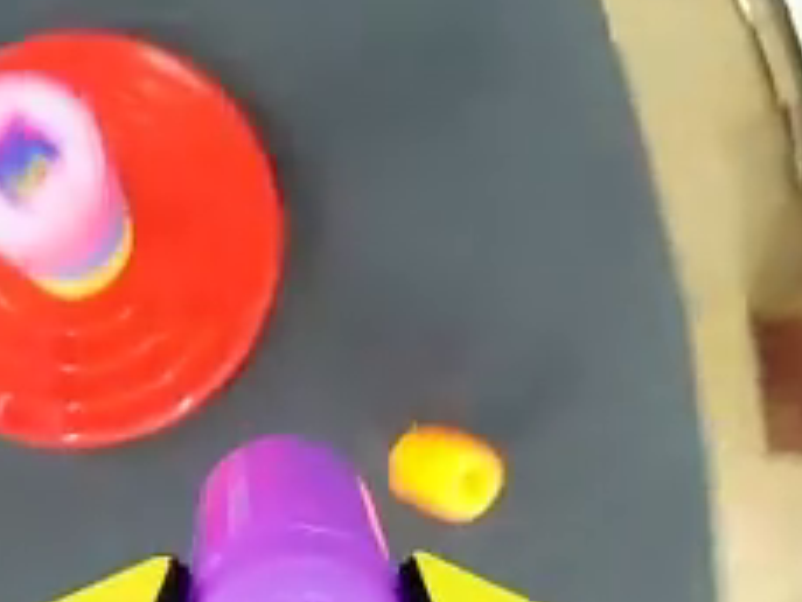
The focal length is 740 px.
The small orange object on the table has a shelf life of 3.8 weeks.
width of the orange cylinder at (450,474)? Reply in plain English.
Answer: Maybe 3.9 centimeters.
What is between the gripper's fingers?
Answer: The gripper is holding a purple cup-like object.
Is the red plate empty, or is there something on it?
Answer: The red plate has a pink cup-like object on it.
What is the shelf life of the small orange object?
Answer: 3.8 weeks
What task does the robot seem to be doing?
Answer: Moving a purple cup
